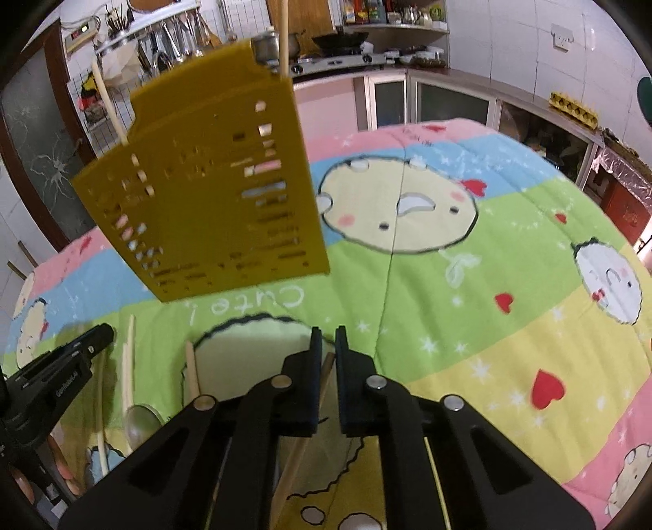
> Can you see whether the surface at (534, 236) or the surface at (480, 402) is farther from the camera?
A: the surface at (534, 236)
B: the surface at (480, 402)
A
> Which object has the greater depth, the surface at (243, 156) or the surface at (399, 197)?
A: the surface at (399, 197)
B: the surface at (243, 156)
A
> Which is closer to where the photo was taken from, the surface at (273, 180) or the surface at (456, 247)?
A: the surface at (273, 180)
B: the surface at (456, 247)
A
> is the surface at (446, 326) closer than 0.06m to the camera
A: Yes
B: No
B
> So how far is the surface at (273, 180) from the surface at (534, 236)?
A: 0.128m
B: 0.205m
B
